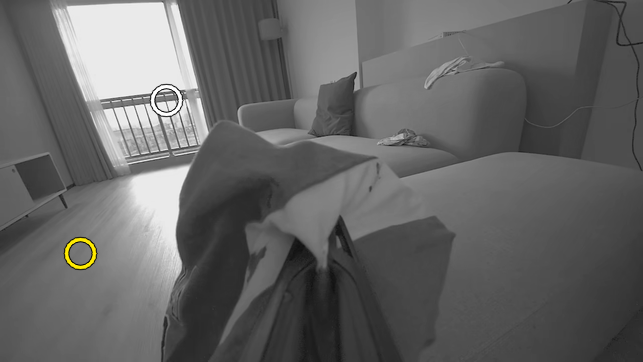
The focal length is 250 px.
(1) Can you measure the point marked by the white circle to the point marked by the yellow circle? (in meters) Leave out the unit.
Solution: 2.42
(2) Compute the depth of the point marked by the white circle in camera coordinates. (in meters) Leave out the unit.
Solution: 3.14
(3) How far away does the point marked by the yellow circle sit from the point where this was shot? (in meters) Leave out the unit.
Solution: 1.29
